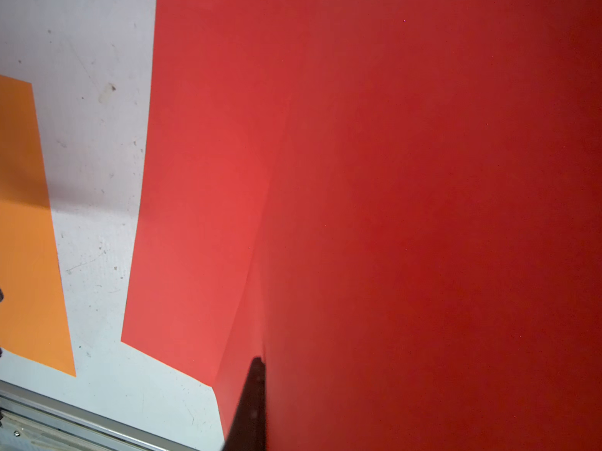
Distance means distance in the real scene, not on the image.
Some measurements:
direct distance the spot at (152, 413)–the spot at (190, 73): 33.9 cm
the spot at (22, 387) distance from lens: 30.5 cm
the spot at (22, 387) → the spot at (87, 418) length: 10.1 cm
